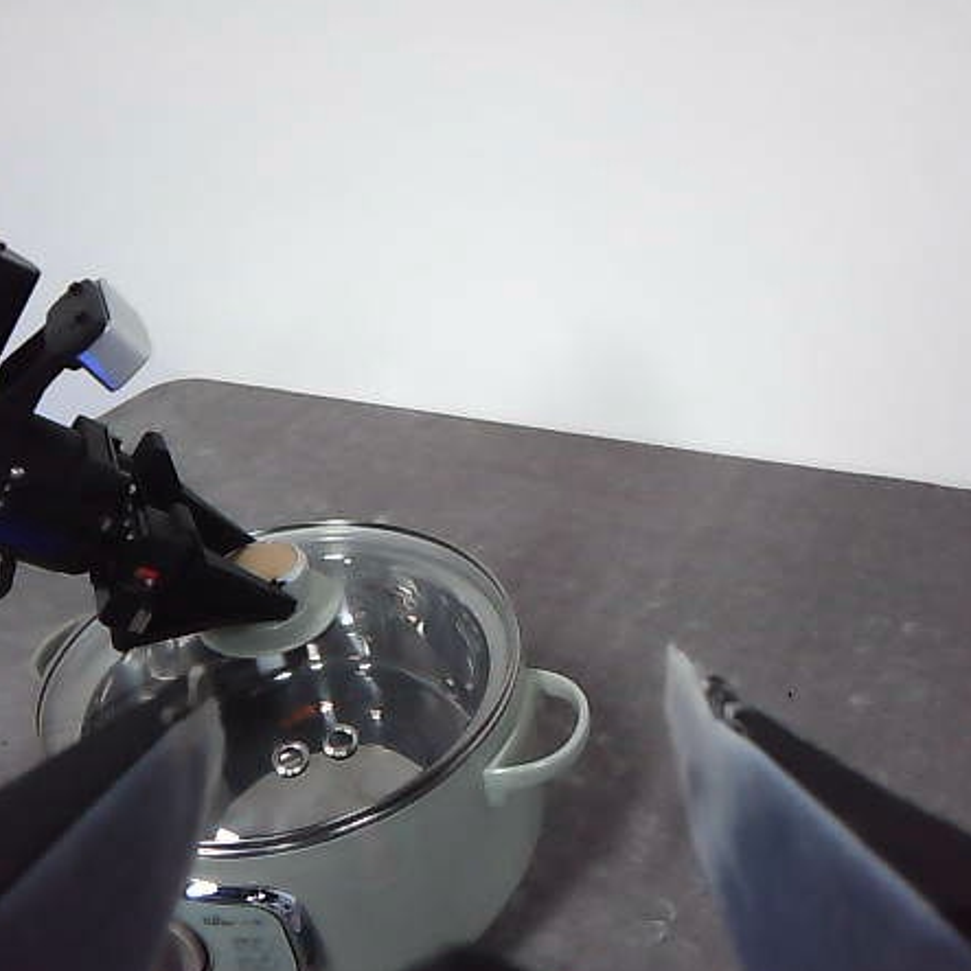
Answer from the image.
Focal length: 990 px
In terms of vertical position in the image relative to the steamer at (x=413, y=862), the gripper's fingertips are further up.
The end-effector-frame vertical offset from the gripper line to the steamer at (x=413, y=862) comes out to 22.0 centimetres down.
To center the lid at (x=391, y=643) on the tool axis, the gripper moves 3.2 centimetres left and 20.0 centimetres down.
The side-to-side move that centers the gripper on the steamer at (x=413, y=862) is 1.5 centimetres left.
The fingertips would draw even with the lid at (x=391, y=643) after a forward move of 37.3 centimetres.
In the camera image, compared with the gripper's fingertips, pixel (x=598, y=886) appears lower.
